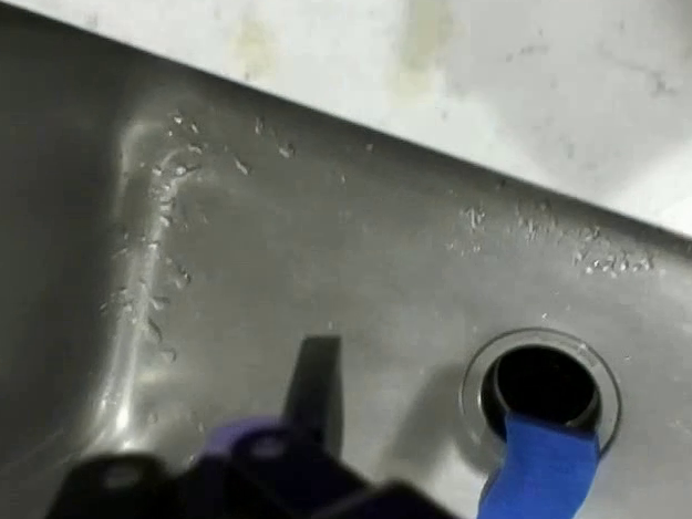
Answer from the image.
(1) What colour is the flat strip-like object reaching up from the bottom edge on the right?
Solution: Blue
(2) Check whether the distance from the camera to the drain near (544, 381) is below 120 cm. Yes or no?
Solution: Yes.
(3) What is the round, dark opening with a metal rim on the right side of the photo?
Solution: It is a drain.
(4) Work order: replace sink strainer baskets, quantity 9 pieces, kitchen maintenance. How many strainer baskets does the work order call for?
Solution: 9 pieces
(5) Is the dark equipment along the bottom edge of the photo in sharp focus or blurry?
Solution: It is blurry.
